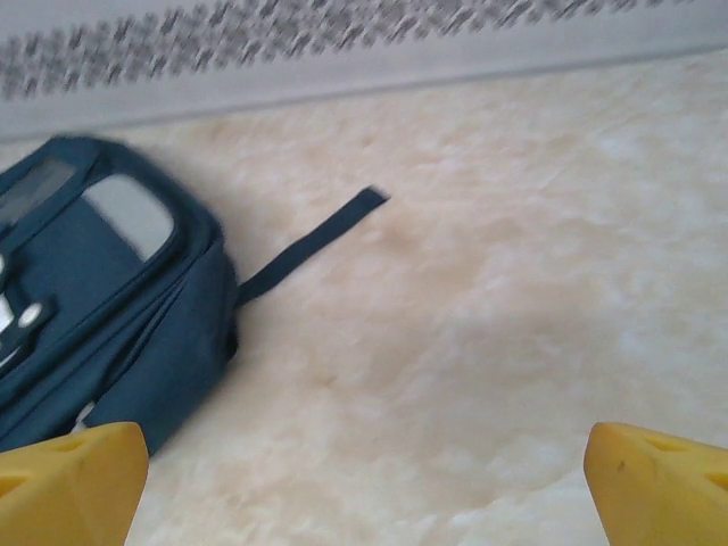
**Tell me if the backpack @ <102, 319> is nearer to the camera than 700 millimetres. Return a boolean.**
true

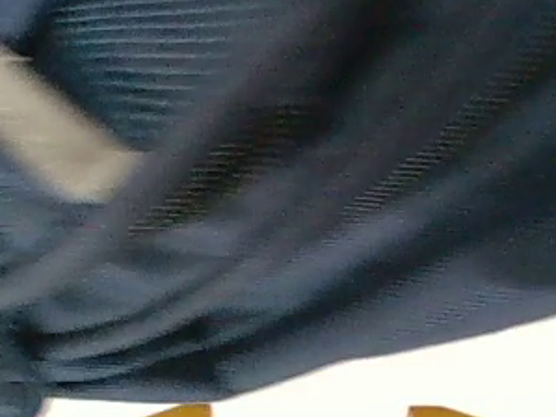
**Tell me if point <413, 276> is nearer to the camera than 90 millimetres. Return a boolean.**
false

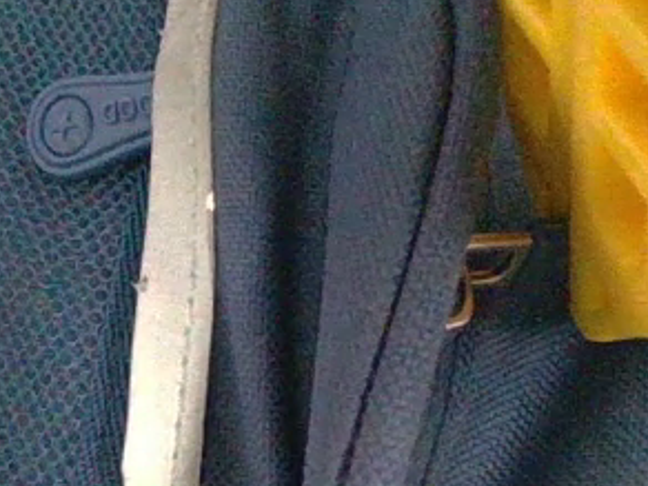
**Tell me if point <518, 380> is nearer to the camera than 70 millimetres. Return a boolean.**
false

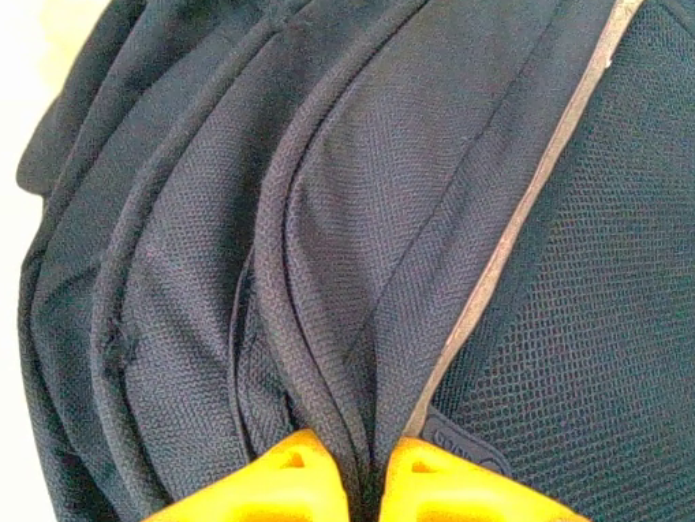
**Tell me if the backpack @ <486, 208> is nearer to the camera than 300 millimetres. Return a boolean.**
true

